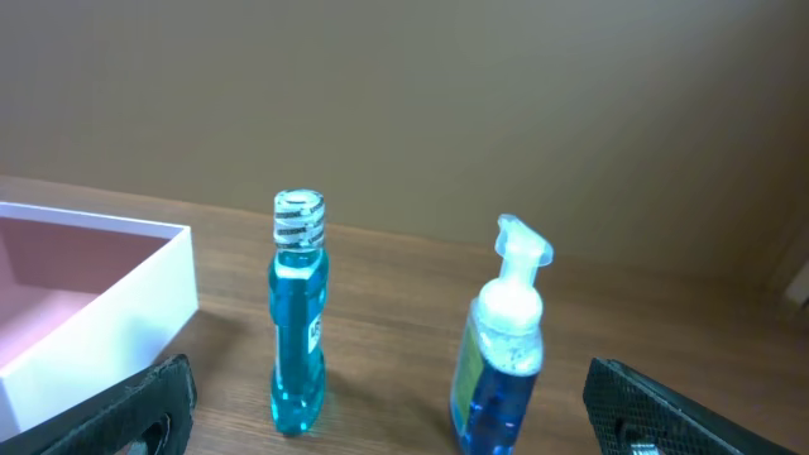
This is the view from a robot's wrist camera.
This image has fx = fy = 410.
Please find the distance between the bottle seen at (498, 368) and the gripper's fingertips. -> 17.9 centimeters
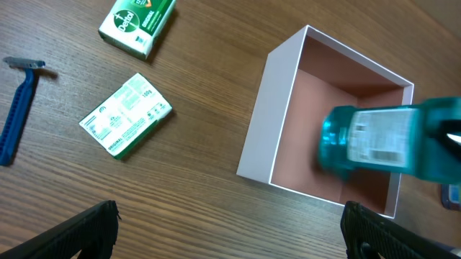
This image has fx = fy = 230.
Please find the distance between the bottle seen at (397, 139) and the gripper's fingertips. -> 20.0 centimeters
